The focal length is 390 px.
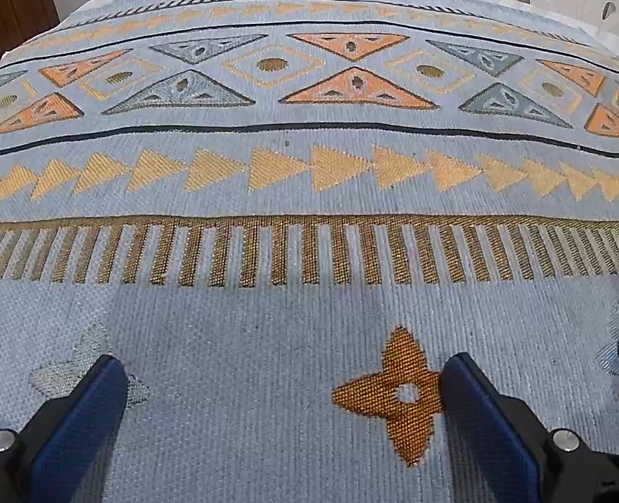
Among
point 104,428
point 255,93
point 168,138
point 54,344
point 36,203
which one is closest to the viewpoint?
point 104,428

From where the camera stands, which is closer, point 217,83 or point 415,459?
point 415,459

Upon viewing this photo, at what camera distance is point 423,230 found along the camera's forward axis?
147 mm

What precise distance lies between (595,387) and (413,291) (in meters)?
0.081

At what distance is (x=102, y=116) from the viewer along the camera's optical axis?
0.616ft

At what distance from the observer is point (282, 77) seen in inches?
8.32

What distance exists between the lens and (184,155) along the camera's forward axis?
0.168m

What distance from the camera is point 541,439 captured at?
6.6 cm

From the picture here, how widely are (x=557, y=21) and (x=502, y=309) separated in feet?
1.718

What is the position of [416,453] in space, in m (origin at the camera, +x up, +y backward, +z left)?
(-0.058, -0.099, -0.032)

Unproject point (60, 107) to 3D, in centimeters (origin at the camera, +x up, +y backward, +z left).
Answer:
(9.2, -19.7, 15.6)

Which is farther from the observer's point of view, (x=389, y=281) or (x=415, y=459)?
(x=389, y=281)

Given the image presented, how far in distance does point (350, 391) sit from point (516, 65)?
0.888 ft

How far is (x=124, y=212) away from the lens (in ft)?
0.478

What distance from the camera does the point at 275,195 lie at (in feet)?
0.508

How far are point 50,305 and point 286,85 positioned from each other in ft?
0.540

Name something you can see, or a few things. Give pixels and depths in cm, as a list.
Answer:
- patterned tablecloth (282,165): 16.6 cm

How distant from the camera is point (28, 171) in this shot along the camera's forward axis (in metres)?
0.162
